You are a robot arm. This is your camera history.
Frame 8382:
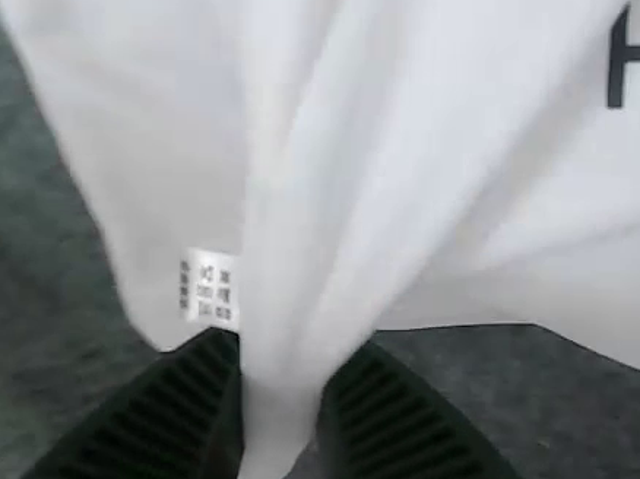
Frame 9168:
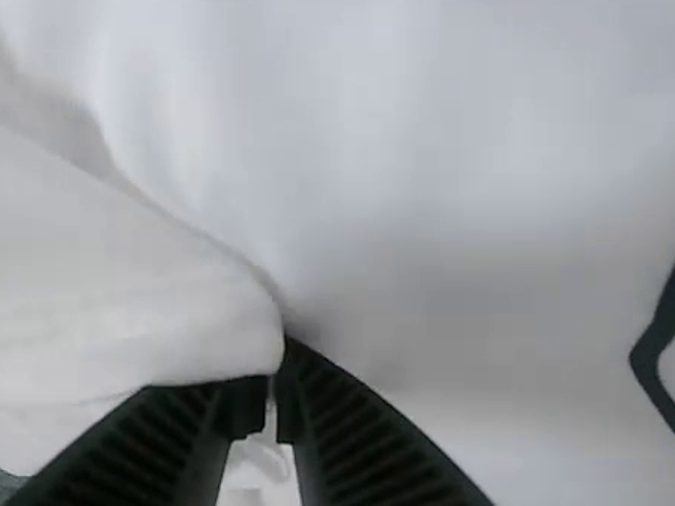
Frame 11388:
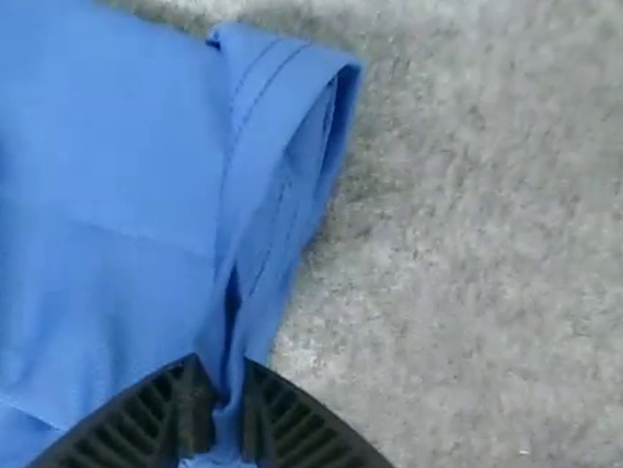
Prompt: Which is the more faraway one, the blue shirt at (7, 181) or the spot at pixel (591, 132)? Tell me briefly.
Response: The spot at pixel (591, 132) is deeper.

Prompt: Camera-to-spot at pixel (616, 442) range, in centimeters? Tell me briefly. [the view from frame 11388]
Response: Close to 22.0 centimeters.

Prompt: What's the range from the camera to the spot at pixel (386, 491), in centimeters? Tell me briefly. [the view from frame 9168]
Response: 9.3 centimeters, roughly.

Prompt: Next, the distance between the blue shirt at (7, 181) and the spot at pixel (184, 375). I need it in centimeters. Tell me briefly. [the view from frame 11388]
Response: Around 7.2 centimeters, point to point.

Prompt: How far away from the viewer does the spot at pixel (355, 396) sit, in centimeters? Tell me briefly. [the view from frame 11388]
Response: The camera is 20.1 centimeters from the spot at pixel (355, 396).

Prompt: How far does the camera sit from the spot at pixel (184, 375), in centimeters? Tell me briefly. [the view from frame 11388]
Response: About 12.3 centimeters.

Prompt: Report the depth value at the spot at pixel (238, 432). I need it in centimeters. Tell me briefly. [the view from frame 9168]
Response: It's about 12.0 centimeters away.

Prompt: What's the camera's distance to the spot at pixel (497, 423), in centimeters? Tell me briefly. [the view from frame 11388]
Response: Around 21.1 centimeters.

